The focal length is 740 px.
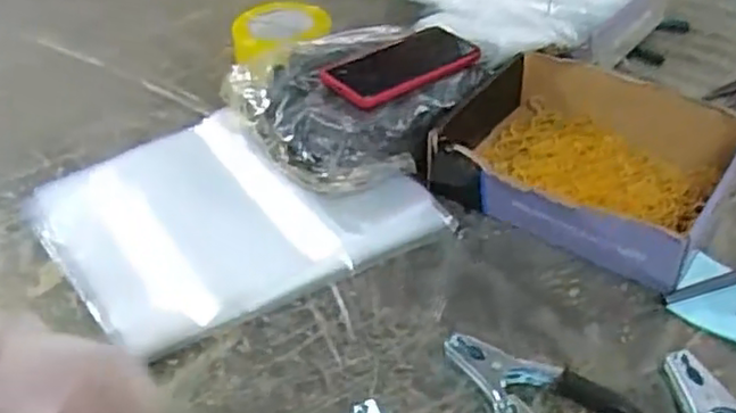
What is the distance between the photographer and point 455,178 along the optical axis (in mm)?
716

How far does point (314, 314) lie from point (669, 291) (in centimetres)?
29.5

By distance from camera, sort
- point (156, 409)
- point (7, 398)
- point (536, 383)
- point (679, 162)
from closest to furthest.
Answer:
point (7, 398), point (156, 409), point (536, 383), point (679, 162)

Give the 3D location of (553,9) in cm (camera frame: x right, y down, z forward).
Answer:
(21.8, -23.1, 86.9)

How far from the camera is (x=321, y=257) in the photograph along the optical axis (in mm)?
659

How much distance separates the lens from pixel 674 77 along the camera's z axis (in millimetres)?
837

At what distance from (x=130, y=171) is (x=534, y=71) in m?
0.433

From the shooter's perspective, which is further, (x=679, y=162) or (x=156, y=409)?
(x=679, y=162)

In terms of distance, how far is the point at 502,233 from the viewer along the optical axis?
685 millimetres

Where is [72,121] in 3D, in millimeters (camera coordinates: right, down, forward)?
(-347, -100, 878)

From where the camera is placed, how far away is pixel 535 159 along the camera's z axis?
2.379ft

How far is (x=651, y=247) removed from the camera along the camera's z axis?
59.0 centimetres

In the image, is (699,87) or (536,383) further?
(699,87)

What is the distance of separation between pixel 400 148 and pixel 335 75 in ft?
0.366

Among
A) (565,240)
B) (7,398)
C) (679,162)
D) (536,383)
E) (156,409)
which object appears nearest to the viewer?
(7,398)

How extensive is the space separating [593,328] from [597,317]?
1.2 centimetres

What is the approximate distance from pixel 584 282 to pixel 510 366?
0.122 metres

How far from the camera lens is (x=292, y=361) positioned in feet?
1.948

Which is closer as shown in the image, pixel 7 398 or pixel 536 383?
pixel 7 398

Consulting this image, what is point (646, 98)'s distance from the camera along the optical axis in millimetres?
748

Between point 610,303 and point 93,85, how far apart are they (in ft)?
2.164

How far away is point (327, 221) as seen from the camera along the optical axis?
26.96 inches

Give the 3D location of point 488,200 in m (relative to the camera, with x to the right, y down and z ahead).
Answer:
(0.111, -0.005, 0.679)
